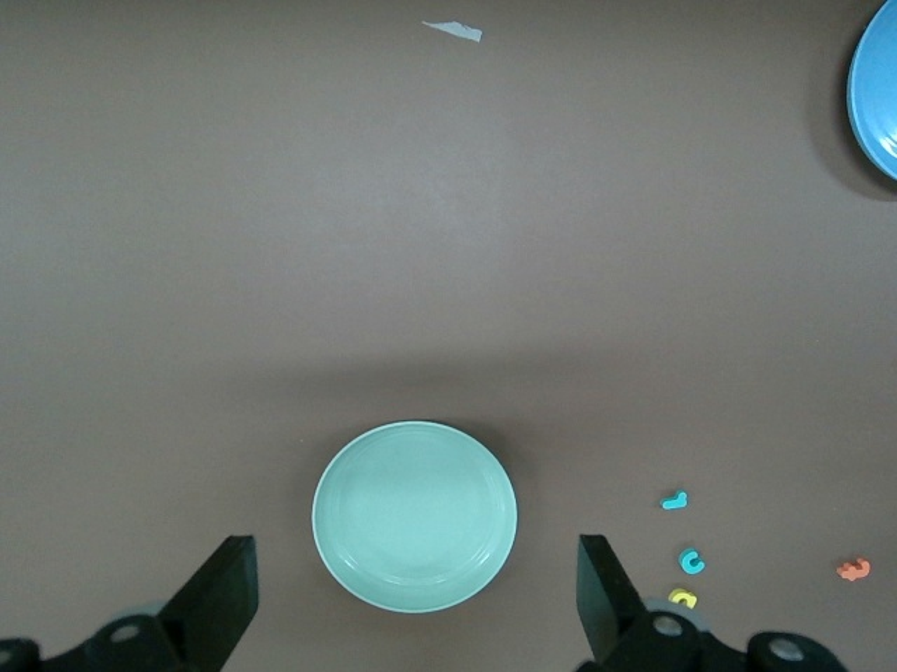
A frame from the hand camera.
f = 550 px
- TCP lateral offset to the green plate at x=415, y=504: 2.8 centimeters left.
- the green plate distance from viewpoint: 54.6 centimeters.
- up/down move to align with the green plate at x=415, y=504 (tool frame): 13.4 centimeters down.
